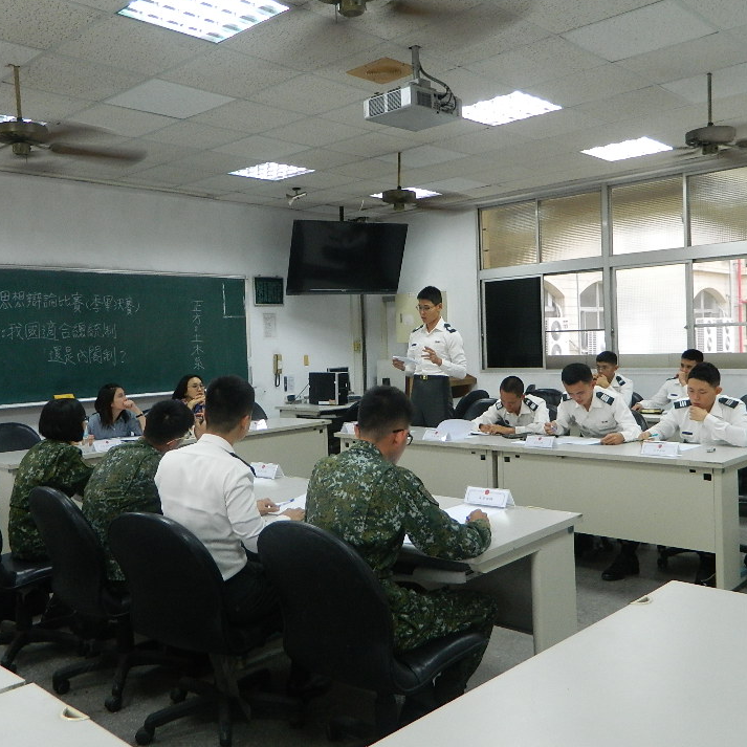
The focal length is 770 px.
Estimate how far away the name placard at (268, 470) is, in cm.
419.6
